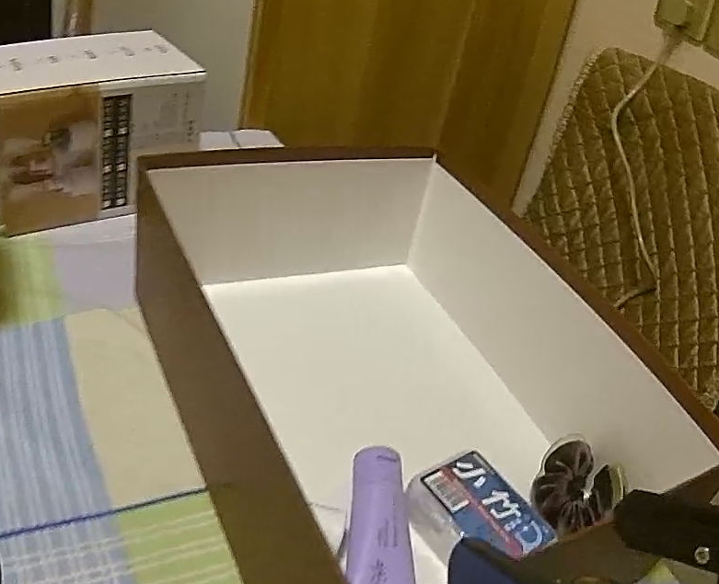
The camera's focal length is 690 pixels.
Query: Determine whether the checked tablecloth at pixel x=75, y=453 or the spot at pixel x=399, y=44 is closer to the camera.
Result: Pretty sure it's the checked tablecloth at pixel x=75, y=453.
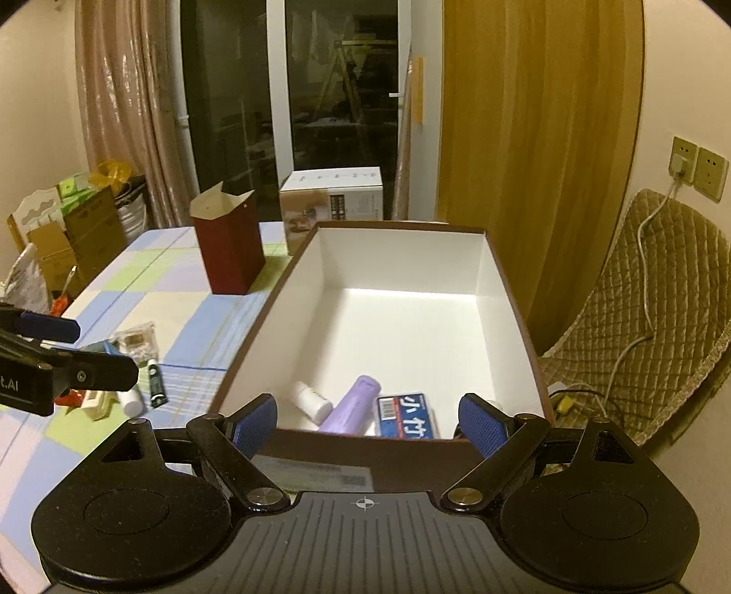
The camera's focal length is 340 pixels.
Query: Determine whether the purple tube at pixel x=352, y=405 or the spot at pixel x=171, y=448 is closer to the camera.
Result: Pretty sure it's the spot at pixel x=171, y=448.
